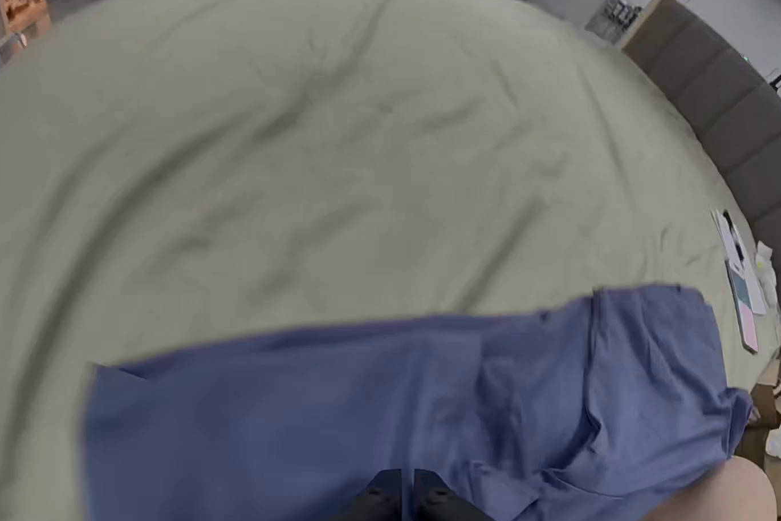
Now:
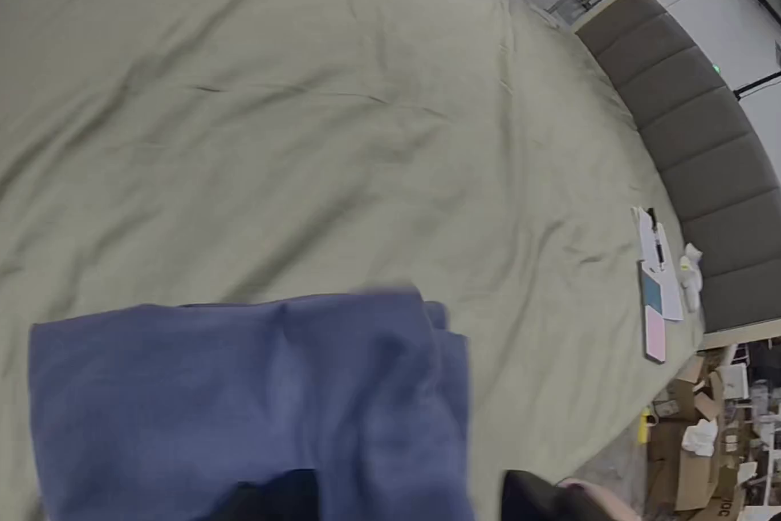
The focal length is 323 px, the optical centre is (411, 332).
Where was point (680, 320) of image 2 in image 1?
[764, 314]
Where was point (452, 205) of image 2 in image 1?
[598, 216]
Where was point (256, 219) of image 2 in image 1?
[468, 222]
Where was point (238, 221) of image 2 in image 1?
[453, 222]
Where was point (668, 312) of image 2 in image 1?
[754, 307]
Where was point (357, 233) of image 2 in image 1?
[543, 237]
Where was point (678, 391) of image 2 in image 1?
[759, 397]
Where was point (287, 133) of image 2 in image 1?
[467, 151]
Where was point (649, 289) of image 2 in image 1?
[738, 285]
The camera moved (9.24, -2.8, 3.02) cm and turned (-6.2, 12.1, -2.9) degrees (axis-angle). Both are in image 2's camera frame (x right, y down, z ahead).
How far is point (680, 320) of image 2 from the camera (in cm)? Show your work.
In image 1: (764, 314)
Lens distortion: too large to triangulate
Depth by eye ≈ 51.9 cm
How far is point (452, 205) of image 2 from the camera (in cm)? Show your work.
In image 1: (598, 216)
Lens distortion: too large to triangulate
Depth by eye ≈ 25.1 cm
